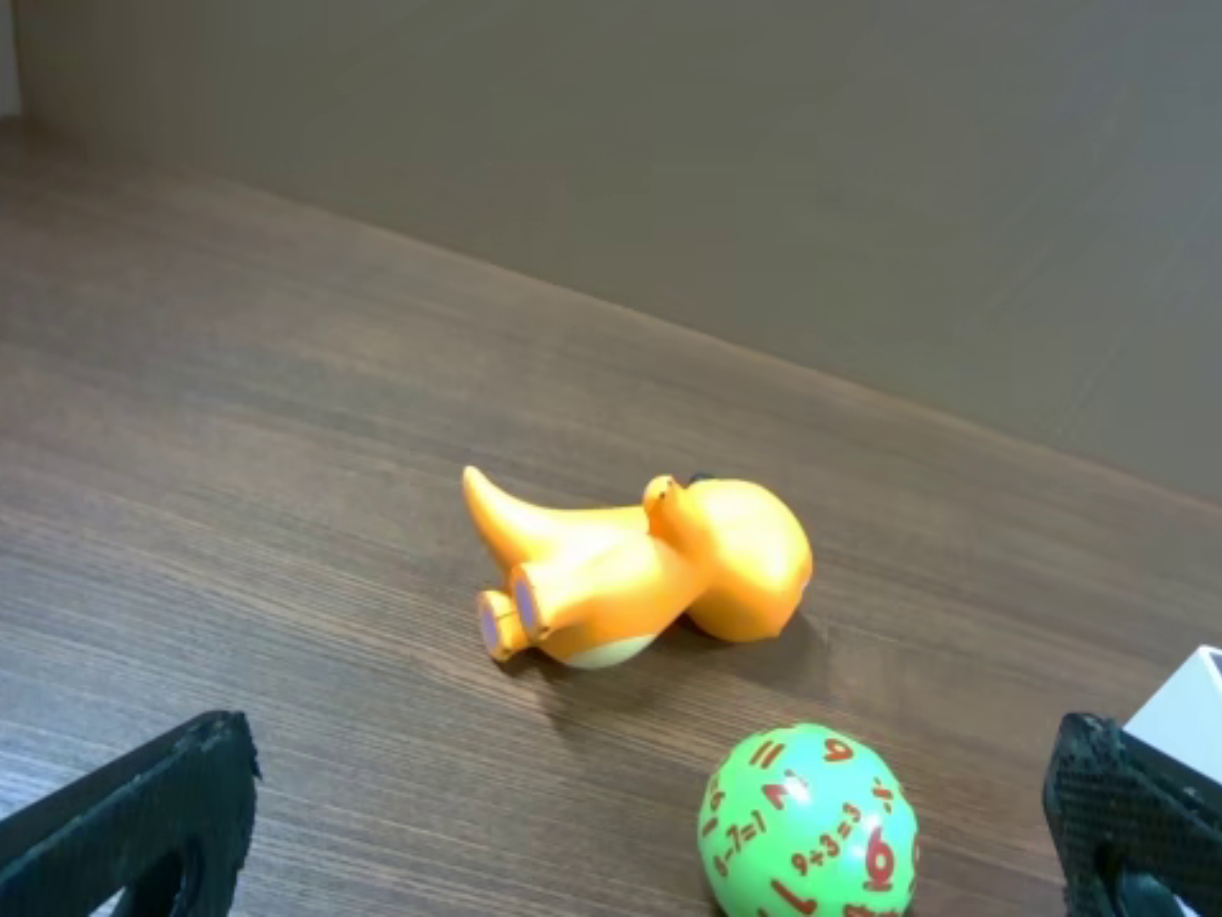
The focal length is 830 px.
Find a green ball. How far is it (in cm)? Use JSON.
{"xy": [810, 844], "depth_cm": 22.3}
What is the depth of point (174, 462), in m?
0.358
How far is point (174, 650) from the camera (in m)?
0.282
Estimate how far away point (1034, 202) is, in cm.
54.8
